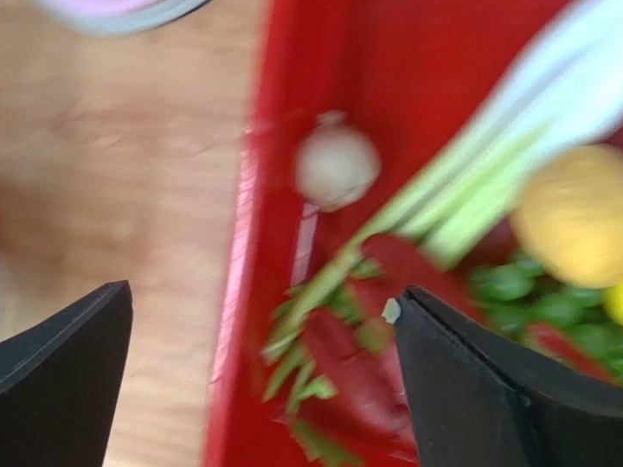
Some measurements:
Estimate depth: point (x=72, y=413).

103 mm.

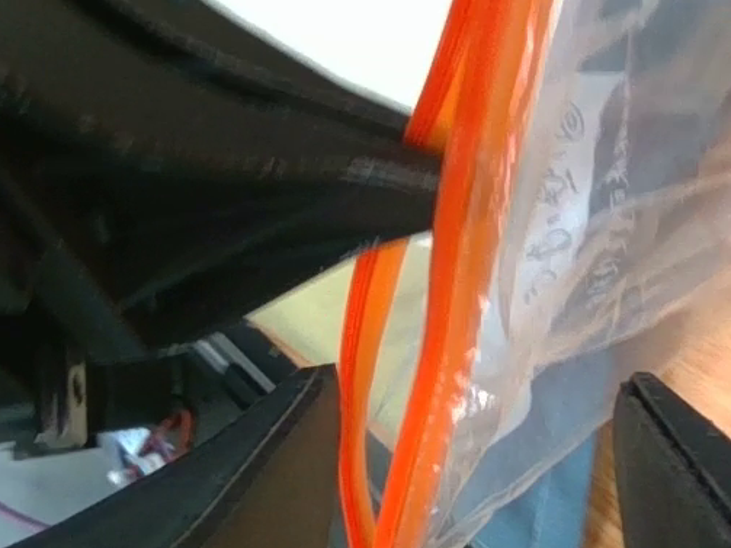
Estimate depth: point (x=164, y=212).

175 mm.

